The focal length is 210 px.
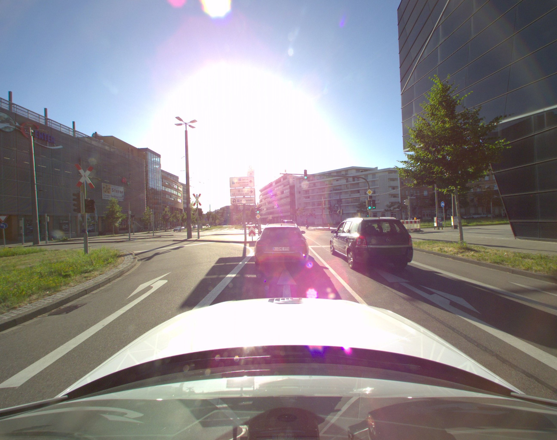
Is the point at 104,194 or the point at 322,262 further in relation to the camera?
the point at 104,194

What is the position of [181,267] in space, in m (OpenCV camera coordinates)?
(-3.68, 1.75, 7.58)

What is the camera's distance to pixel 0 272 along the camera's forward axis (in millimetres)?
7548

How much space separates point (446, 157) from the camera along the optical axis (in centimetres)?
944

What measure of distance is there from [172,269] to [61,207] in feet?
178

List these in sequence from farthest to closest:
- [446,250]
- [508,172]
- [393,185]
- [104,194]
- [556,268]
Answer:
[393,185] → [104,194] → [508,172] → [446,250] → [556,268]

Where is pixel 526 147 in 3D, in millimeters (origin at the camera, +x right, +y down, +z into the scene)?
(11940, -3438, 10195)

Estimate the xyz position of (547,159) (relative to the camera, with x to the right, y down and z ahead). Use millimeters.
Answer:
(11844, -2604, 9303)

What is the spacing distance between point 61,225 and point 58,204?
433 cm

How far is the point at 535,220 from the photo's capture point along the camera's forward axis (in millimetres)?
9909

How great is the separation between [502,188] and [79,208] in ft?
220

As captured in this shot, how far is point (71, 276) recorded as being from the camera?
20.1 feet

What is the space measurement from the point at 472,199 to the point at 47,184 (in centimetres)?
11536

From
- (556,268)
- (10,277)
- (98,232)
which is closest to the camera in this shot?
(556,268)

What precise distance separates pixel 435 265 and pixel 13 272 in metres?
14.7

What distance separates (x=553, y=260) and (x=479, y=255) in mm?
1580

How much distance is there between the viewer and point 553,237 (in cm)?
924

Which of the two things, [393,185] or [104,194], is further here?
[393,185]

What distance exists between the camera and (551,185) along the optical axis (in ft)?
30.2

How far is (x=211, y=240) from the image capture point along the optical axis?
1814 cm

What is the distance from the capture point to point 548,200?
9.39 metres

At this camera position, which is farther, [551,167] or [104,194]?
[104,194]

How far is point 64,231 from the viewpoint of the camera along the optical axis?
143 feet
